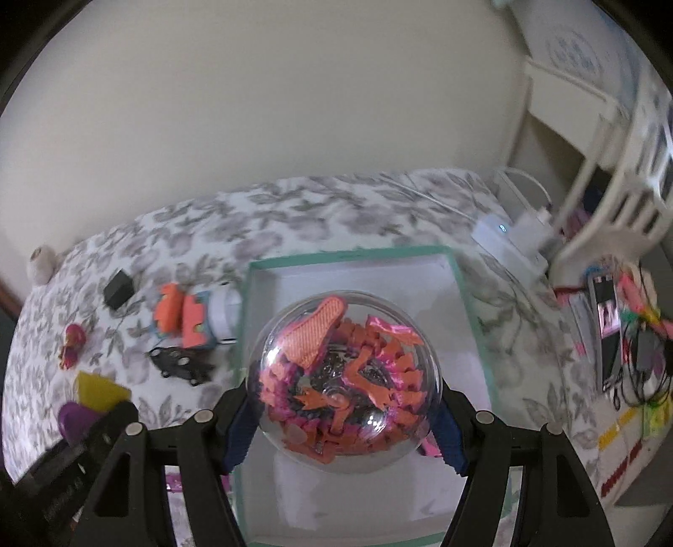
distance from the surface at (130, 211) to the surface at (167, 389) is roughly forty-four centimetres
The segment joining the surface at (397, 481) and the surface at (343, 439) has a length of fifteen centimetres.
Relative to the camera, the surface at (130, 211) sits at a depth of forty-one centimetres.
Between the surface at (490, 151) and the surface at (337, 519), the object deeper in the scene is the surface at (490, 151).
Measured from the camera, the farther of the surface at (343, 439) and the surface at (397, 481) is the surface at (397, 481).
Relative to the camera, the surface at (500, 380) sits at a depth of twenty-two centimetres.
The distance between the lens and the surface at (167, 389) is twenty-three centimetres.
